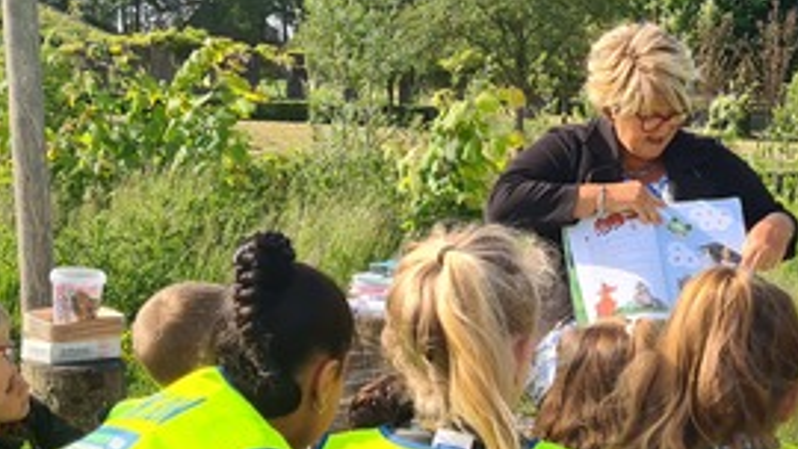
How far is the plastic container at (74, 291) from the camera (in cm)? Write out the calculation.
Edges: (70, 265), (70, 322)
True size ≈ 18.4 cm
Size in the image = 322 - 265 = 57 px
Focal length ≈ 1200 px
Distance = focal length · true size / size in the image = 1200 · 18.4 / 57 = 387.4 cm
